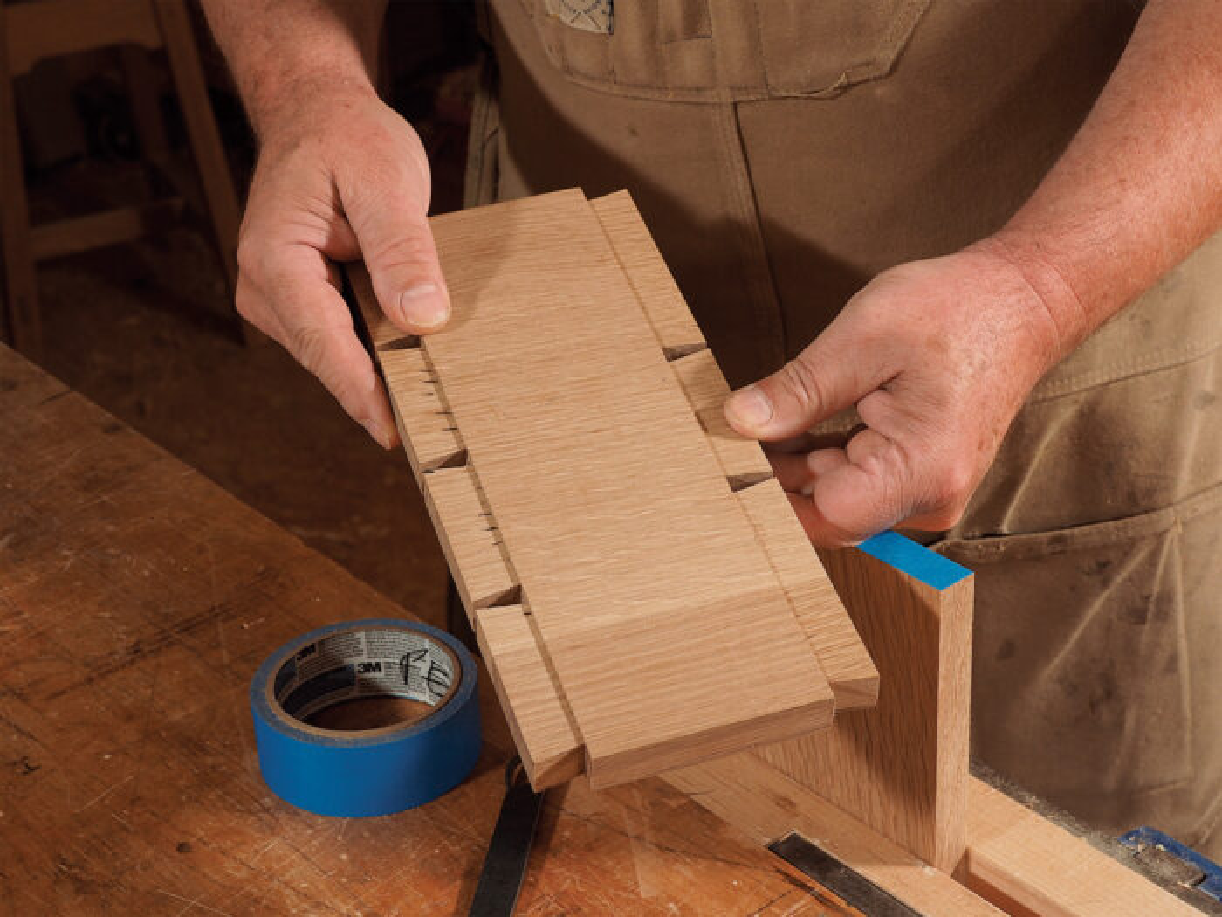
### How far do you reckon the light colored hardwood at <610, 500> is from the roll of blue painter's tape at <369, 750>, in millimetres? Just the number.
169

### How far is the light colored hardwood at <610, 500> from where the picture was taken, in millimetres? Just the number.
1027

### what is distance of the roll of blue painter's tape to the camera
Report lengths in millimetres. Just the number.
1060

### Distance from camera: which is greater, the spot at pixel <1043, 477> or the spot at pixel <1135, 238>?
spot at pixel <1043, 477>

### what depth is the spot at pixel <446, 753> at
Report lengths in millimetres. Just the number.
1084

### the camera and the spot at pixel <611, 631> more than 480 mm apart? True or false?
true

